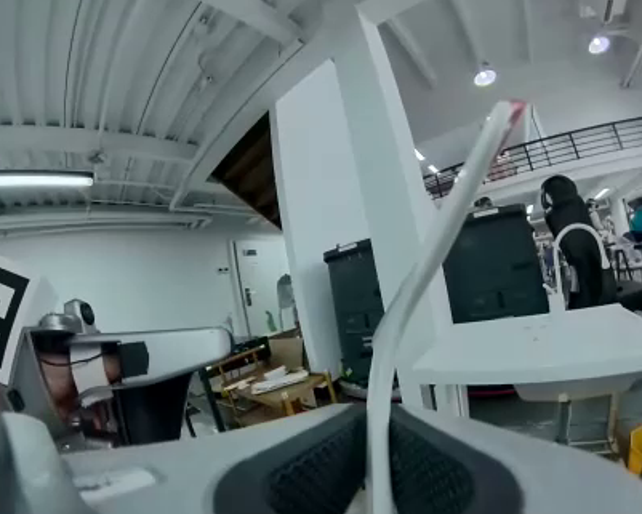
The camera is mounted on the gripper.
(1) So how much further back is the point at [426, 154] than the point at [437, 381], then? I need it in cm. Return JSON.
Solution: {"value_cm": 565.2}
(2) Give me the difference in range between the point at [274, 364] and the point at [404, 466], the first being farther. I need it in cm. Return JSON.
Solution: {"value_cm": 169.6}
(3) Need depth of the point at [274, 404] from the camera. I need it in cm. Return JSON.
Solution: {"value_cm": 88.6}
